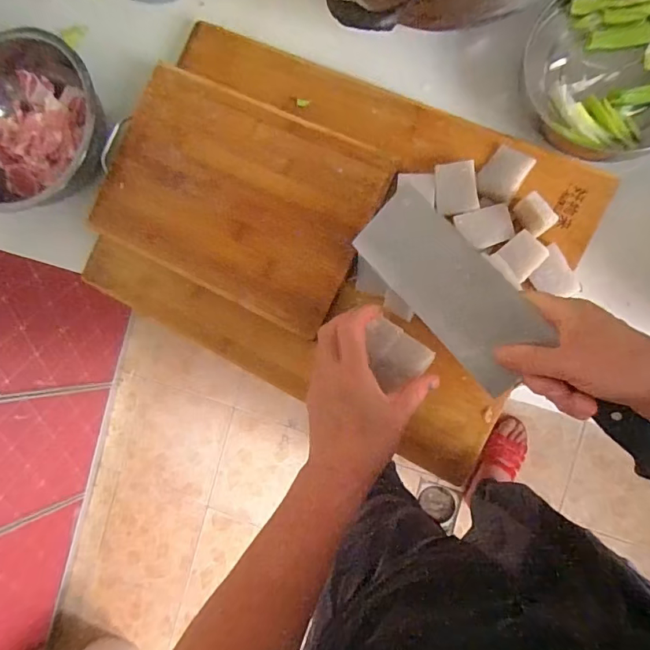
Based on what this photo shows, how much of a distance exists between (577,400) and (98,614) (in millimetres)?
1418

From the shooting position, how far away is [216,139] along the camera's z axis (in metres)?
0.46

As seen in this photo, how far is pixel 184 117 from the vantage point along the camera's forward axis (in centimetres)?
46.0

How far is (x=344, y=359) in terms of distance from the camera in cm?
36.5

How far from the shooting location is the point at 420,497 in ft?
3.86

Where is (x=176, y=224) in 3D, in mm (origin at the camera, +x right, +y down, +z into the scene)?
(-153, -104, 472)

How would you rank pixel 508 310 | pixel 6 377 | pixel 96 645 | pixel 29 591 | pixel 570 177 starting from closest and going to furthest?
pixel 508 310 → pixel 570 177 → pixel 6 377 → pixel 29 591 → pixel 96 645

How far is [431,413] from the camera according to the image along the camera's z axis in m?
0.43

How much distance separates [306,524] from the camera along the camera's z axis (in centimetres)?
31.8

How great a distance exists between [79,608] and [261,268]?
4.296 ft

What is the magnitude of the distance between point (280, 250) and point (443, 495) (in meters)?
0.96

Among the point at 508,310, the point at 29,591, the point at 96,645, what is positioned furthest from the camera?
the point at 96,645

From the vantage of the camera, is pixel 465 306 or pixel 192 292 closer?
pixel 465 306

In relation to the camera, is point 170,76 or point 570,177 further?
point 170,76

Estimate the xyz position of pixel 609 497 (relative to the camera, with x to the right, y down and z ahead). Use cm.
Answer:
(67.6, 40.9, 108.8)

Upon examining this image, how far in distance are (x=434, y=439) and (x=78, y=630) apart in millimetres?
1327

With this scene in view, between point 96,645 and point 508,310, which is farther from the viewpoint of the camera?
point 96,645

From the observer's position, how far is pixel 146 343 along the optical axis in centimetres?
127.6

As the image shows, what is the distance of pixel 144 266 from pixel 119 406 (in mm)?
975

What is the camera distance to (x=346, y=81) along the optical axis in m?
0.45

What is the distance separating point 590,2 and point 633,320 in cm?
28.4

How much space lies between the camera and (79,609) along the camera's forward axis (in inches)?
49.43

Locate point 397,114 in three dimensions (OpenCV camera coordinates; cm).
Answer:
(7.0, -20.2, 43.9)
